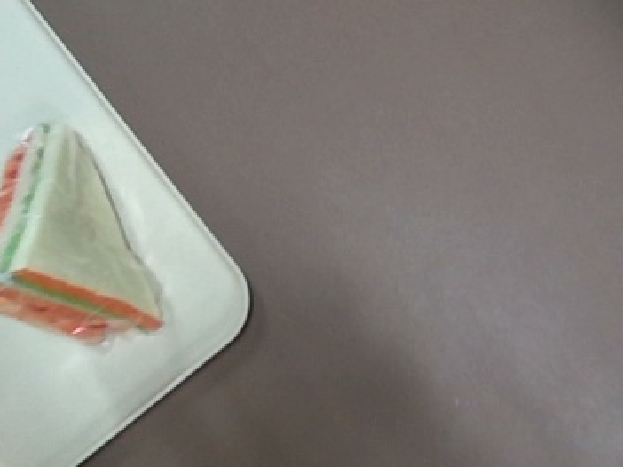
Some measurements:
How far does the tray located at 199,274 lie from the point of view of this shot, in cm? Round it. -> ~45 cm
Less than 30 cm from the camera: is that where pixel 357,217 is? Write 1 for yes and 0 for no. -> 0
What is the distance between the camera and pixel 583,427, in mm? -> ~406 mm
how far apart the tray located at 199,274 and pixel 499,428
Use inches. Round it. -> ~8 in
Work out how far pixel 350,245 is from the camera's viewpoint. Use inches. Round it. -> ~17 in
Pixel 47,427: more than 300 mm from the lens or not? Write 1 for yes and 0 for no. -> 1
